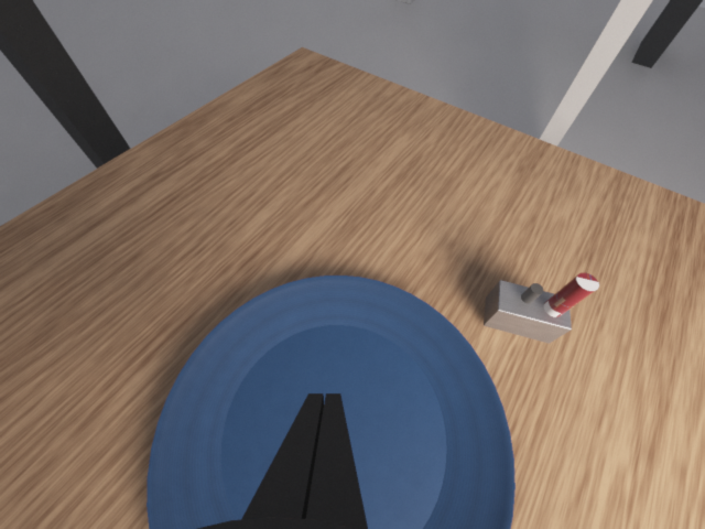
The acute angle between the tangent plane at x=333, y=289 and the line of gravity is 68°.
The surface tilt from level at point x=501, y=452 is 25°.
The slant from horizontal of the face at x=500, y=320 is 90°.
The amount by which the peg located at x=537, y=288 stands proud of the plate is 1.9 centimeters.
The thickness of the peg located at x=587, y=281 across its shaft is 1.6 centimeters.
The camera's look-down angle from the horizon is 58°.
